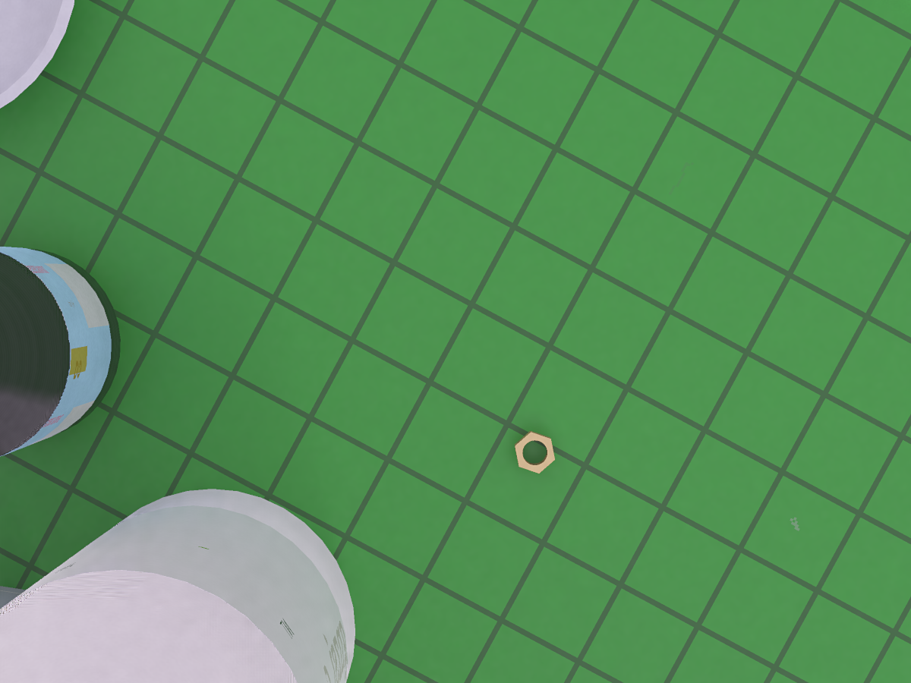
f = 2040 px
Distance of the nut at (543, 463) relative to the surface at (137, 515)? Roughly 10.7 cm.
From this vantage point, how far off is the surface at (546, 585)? It's roughly 54.1 cm from the lens.
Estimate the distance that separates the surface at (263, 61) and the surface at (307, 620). Just about 16.5 cm.
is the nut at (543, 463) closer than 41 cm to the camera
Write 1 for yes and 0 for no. 0
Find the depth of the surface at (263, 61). Depth: 53.7 cm.
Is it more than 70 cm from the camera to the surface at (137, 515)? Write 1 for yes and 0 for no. 0
